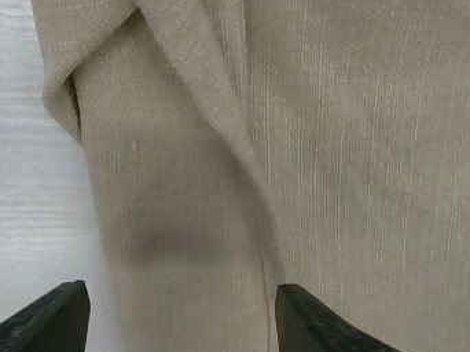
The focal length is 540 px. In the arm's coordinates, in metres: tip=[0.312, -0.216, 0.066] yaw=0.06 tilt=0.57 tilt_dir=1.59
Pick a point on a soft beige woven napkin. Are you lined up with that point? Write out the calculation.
Soft beige woven napkin: at (370, 110)
Going straight down, the gripper lands at: (182, 236)
Offset right in the picture: about 0.067 m
Offset up in the picture: about 0.044 m
Picture right, in the arm's axes = (cos(yaw), sin(yaw)) = (cos(0.06), sin(0.06)) = (0.998, 0.060)
Picture up, in the arm's axes = (-sin(yaw), cos(yaw)) = (-0.060, 0.998)
Move = offset right * picture right + offset up * picture up = 0.067 * (0.998, 0.060) + 0.044 * (-0.060, 0.998) = (0.064, 0.048) m
Goal = tip + move = (0.312, -0.216) + (0.064, 0.048) = (0.376, -0.168) m
Distance to move = sqrt(0.064^2 + 0.048^2) = 0.080 m
Lined up (within 0.02 m)? 0.080 >= 0.02, so no
